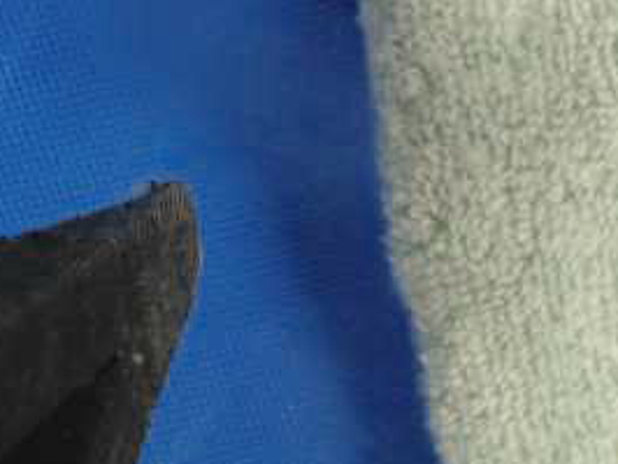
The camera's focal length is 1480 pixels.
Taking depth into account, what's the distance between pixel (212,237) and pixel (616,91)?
7.1 centimetres
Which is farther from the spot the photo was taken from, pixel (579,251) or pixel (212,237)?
pixel (212,237)
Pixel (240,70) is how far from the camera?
22.5 centimetres
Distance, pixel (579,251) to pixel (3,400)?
9.4 centimetres
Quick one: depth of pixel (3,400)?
11.3 centimetres
